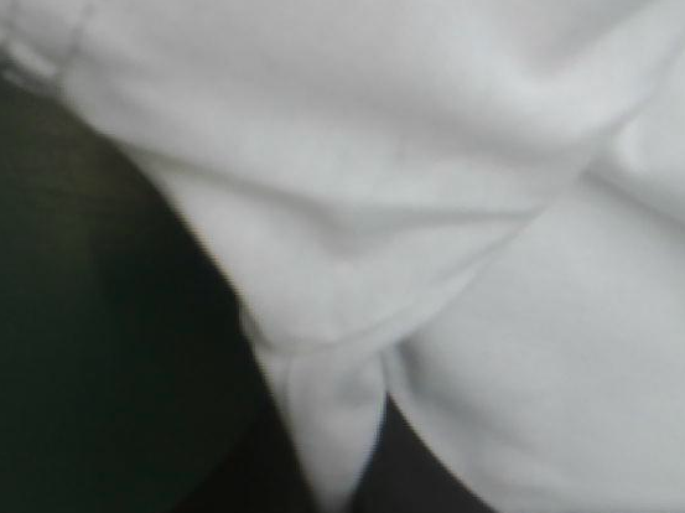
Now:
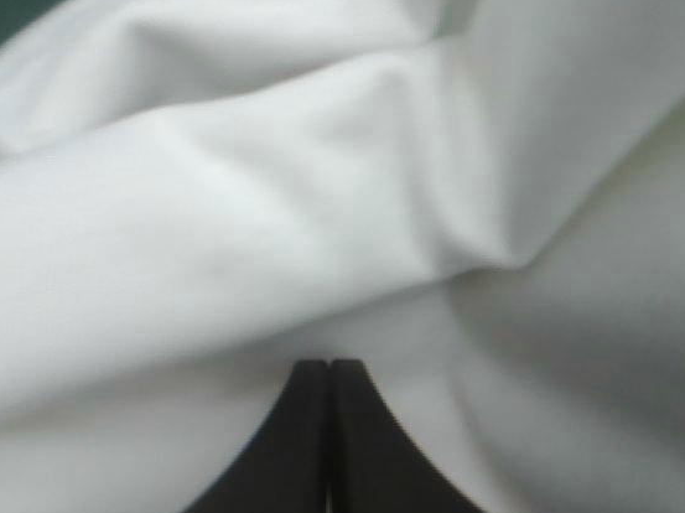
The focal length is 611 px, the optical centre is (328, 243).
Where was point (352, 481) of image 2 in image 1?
on the gripper
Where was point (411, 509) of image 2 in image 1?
on the gripper
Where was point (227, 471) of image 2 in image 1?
on the gripper
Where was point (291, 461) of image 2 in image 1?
on the gripper
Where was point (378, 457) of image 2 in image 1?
on the gripper
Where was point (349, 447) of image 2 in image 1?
on the gripper
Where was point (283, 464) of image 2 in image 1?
on the gripper
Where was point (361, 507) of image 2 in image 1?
on the gripper
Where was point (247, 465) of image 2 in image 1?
on the gripper
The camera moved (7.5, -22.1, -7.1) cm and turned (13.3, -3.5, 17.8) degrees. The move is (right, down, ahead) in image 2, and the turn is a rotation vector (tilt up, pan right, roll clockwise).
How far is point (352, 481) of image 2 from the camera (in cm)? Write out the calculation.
Match in image 1: it moves with the camera, so can't triangulate
Estimated depth ~ 7.7 cm
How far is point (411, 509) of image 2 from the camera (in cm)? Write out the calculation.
Match in image 1: it moves with the camera, so can't triangulate
Estimated depth ~ 7.0 cm
